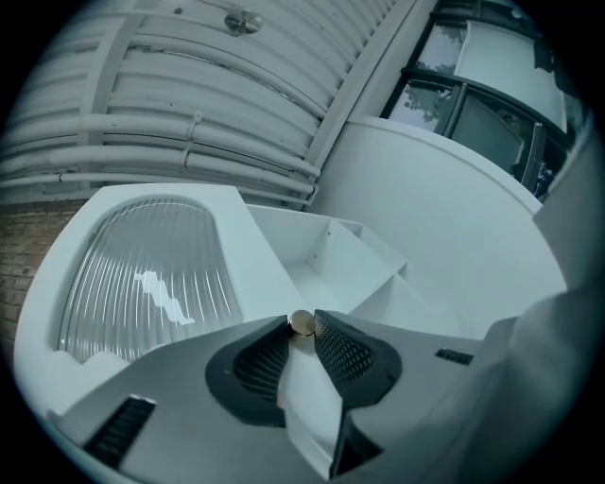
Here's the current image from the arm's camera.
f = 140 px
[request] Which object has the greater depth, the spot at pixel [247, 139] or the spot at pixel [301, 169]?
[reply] spot at pixel [301, 169]
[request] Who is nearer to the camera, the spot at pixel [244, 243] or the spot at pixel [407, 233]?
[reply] spot at pixel [244, 243]
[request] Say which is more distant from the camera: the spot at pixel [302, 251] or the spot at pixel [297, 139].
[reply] spot at pixel [297, 139]
